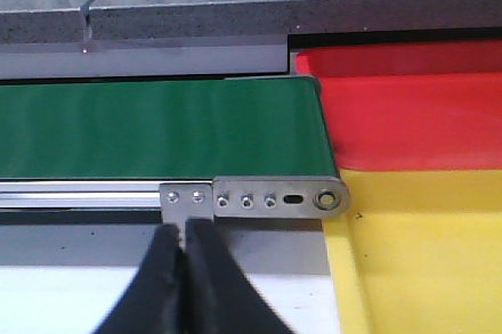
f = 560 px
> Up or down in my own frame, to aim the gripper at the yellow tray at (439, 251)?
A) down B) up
A) down
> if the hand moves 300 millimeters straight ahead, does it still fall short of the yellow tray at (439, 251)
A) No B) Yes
A) No
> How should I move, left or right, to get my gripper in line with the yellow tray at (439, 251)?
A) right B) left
A) right
